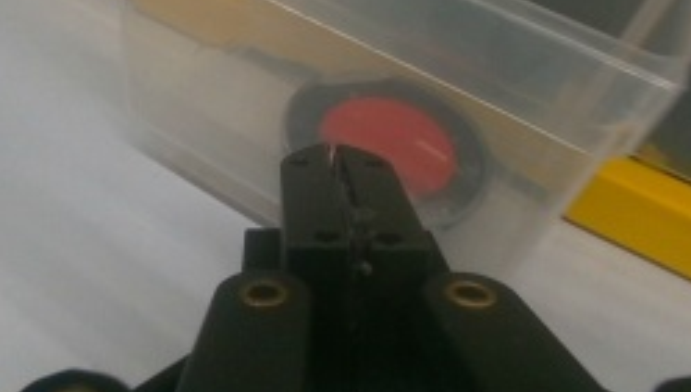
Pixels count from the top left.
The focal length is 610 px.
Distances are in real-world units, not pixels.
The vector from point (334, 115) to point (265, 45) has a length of 2.3 centimeters.
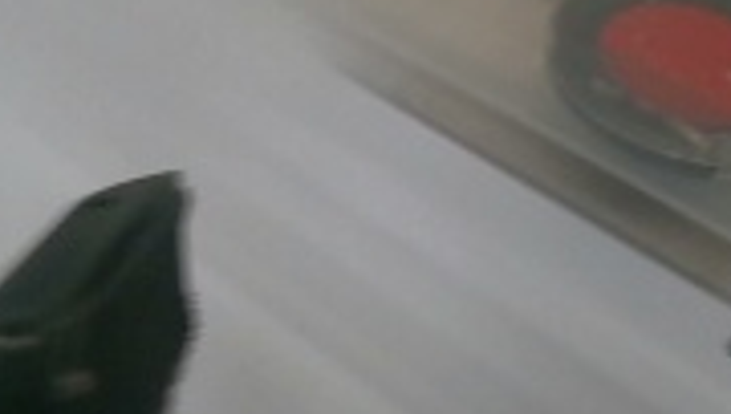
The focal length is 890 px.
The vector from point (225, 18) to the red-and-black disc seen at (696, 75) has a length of 12.9 centimeters.
